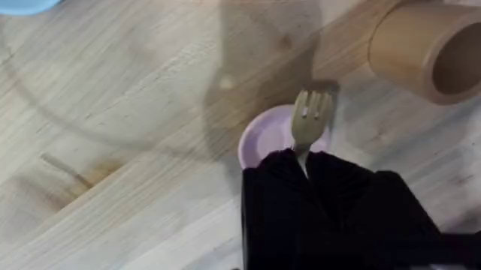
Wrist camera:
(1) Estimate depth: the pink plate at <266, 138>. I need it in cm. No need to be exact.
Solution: 23 centimeters.
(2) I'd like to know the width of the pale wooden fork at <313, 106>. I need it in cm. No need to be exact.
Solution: 2 centimeters.
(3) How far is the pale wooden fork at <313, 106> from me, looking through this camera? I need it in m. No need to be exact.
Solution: 0.19 meters.
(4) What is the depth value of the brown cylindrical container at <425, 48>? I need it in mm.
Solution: 161 millimeters.
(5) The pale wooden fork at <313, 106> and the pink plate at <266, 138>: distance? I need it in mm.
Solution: 59 millimeters.
